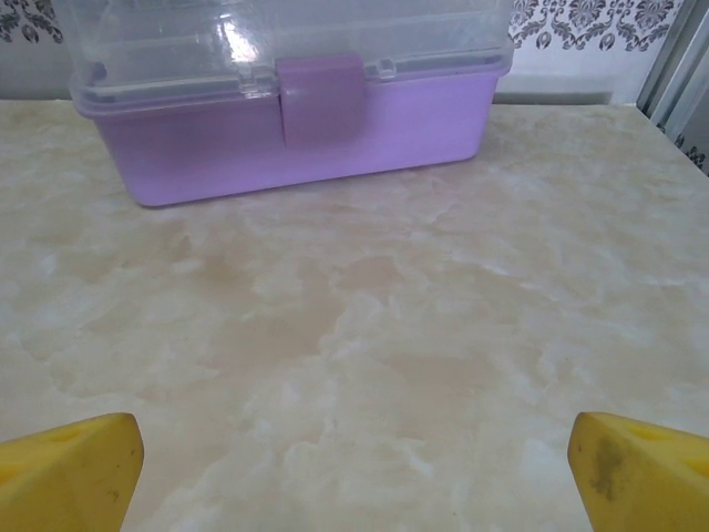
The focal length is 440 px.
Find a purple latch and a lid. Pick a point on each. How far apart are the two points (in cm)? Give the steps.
Purple latch: at (324, 89), depth ≈ 24.3 cm
Lid: at (139, 50), depth ≈ 22.3 cm
Gap in the image plane ≈ 9.5 cm
Depth gap = 24.3 - 22.3 = 2.0 cm
Distance = sqrt(gap in the image plane^2 + depth gap^2) = sqrt(9.5^2 + 2.0^2) = 9.7 cm
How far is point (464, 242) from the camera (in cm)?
26.5
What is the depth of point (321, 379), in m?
0.198
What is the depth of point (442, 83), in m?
0.269
